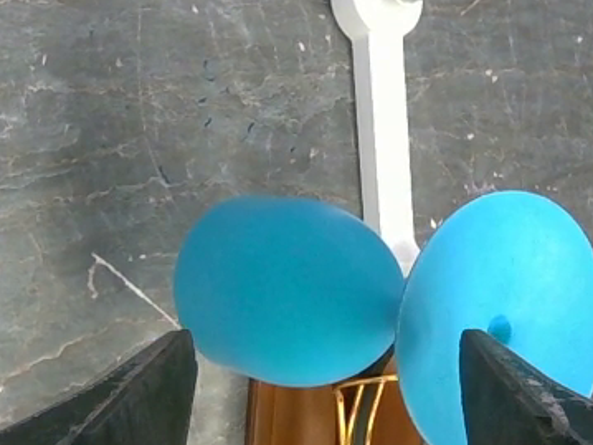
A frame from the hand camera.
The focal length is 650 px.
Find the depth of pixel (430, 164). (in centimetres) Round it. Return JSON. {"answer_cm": 47}
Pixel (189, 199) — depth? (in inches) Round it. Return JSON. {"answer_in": 16}
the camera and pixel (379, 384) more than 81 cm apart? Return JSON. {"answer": false}
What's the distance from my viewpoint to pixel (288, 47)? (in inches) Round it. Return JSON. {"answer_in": 17}
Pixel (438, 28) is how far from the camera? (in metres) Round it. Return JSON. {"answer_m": 0.48}
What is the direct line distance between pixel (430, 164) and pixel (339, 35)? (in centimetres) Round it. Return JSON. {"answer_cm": 11}
